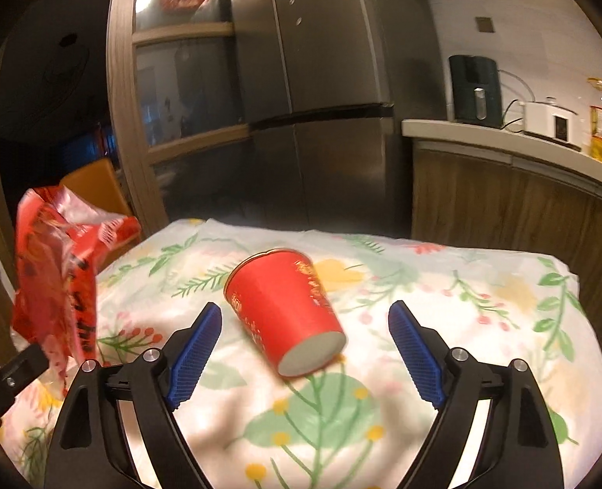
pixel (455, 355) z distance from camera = 6cm
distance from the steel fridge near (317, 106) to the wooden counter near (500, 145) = 57cm
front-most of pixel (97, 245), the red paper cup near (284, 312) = pixel (97, 245)
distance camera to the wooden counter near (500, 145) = 42cm
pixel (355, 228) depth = 82cm
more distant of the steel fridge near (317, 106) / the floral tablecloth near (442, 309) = the steel fridge
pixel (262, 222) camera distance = 130cm
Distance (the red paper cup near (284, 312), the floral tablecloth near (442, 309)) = 15cm
